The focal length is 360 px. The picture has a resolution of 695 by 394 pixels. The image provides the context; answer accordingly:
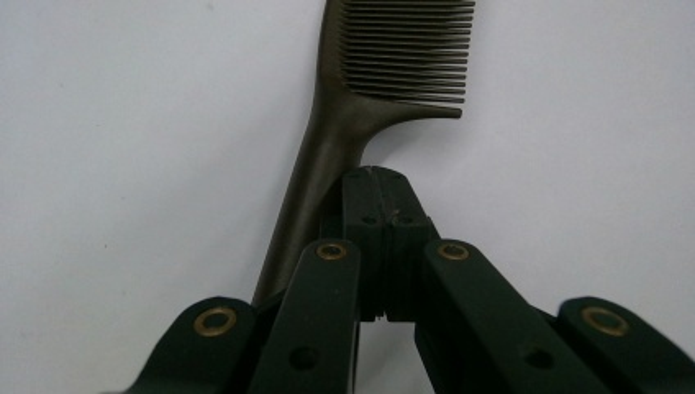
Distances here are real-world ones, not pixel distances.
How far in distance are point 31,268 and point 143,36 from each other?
3.24 inches

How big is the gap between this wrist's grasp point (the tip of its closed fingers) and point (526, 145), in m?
0.053

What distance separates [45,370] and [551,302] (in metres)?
0.143

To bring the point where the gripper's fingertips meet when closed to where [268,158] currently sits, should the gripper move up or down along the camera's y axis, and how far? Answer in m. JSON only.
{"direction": "up", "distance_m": 0.019}

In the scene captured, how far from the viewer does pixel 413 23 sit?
100 mm

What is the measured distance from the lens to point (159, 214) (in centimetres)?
10.8

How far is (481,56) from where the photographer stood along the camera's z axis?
12.1 centimetres

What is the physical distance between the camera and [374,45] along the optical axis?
0.327 ft

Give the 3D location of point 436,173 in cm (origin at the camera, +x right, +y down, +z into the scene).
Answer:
(2.8, -0.7, 11.1)

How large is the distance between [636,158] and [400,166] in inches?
2.97

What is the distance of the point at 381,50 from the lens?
9.9cm

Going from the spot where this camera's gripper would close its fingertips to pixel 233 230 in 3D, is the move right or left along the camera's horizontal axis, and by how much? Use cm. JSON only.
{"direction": "left", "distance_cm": 4.4}

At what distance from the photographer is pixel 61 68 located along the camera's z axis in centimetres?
12.0

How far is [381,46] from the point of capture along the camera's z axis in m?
0.099

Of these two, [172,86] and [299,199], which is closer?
[299,199]

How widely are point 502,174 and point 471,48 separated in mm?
46

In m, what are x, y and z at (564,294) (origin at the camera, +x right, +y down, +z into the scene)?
(0.063, 0.028, 0.102)

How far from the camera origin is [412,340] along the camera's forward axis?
99mm

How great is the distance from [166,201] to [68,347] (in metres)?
0.048

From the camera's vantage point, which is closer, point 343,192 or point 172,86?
point 343,192

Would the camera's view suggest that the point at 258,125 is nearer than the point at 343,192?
No

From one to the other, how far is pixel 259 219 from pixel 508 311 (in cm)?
7.5

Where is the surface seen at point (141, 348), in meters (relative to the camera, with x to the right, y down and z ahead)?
(-0.057, 0.043, 0.098)

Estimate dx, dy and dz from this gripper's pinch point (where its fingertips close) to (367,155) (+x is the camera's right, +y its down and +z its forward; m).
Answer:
(-0.004, -0.020, 0.000)

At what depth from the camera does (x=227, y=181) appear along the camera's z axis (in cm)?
11.0
